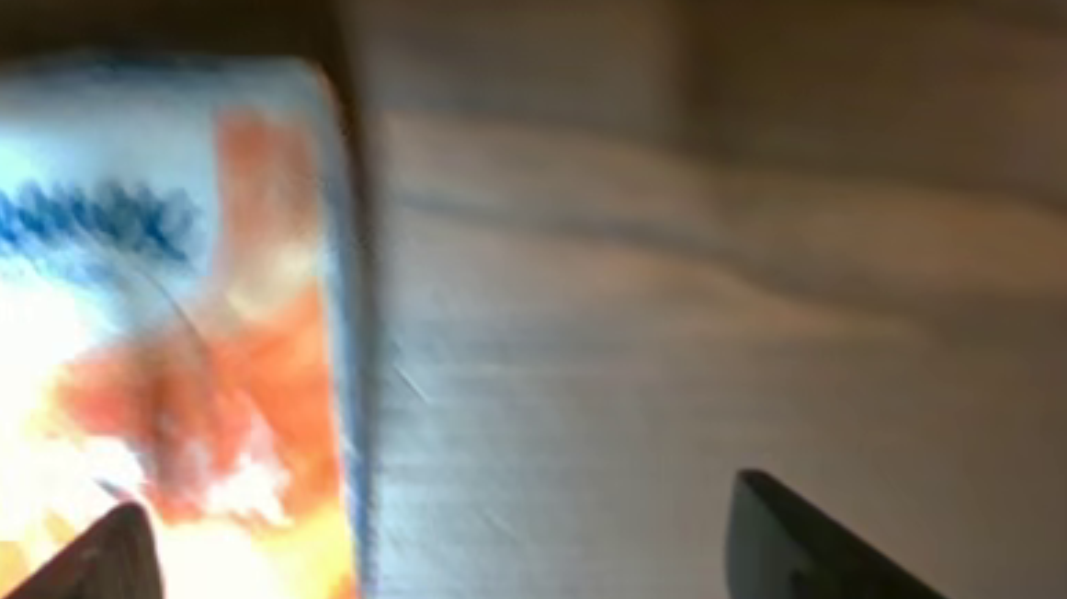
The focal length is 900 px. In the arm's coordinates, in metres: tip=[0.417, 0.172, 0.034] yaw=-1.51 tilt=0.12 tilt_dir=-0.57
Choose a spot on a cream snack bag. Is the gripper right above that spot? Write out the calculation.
Cream snack bag: at (86, 213)
Spot straight below the gripper: (400, 375)
Gap right in the image ≈ -0.033 m
Gap up in the image ≈ 0.035 m
Image right, in the arm's axes = (cos(yaw), sin(yaw)) = (cos(-1.51), sin(-1.51)) = (0.061, -0.998)
Image up, in the arm's axes = (-sin(yaw), cos(yaw)) = (0.998, 0.061)
Move = gap right × image right + gap up × image up = -0.033 × (0.061, -0.998) + 0.035 × (0.998, 0.061) = (0.033, 0.035) m
Target = tip + move = (0.417, 0.172) + (0.033, 0.035) = (0.450, 0.207) m
Length of the move = √(0.033² + 0.035²) = 0.048 m
Lined up (within 0.02 m)? 0.048 ≥ 0.02, so no
